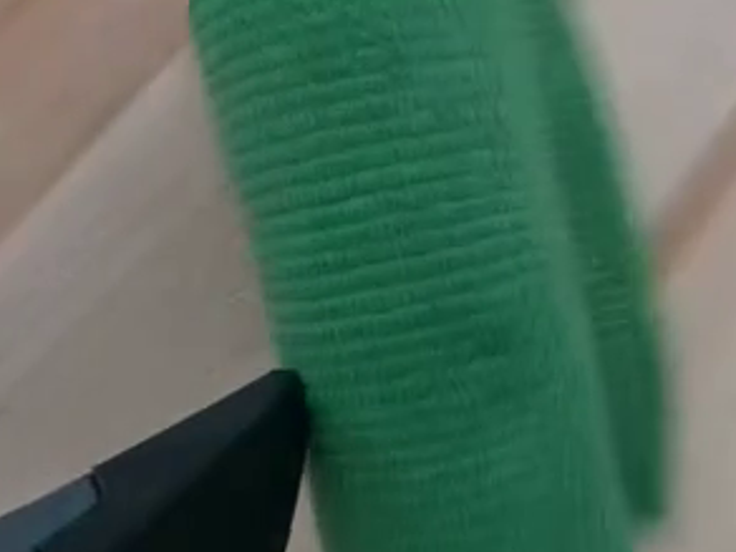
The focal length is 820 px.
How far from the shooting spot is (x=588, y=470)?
11.1 centimetres

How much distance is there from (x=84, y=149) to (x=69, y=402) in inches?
1.50

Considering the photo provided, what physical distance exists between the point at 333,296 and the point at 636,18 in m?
0.082

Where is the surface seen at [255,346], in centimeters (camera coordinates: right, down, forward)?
(-1.7, 1.1, 13.5)

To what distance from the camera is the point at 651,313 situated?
0.142 meters

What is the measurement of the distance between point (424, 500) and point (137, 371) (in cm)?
5.2

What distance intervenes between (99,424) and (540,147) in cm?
7.9

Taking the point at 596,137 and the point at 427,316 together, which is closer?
the point at 427,316

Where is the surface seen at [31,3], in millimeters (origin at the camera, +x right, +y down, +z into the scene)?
(-49, -41, 128)

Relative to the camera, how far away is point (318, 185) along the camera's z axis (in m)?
0.104

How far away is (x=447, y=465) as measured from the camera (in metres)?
0.105

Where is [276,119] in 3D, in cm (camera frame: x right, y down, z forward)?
(-1.1, -2.0, 10.6)

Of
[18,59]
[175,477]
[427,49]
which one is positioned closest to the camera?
[175,477]

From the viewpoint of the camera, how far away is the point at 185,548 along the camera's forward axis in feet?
0.245

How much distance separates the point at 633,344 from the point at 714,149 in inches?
1.65

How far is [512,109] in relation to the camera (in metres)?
0.109

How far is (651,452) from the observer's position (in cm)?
14.0

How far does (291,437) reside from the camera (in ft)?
0.333

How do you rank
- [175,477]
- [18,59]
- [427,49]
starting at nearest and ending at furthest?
1. [175,477]
2. [427,49]
3. [18,59]

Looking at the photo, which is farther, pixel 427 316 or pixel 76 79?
pixel 76 79

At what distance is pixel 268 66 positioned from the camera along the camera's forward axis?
0.105 meters

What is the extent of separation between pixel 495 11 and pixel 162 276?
0.065 m

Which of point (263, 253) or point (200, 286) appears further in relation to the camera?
point (200, 286)
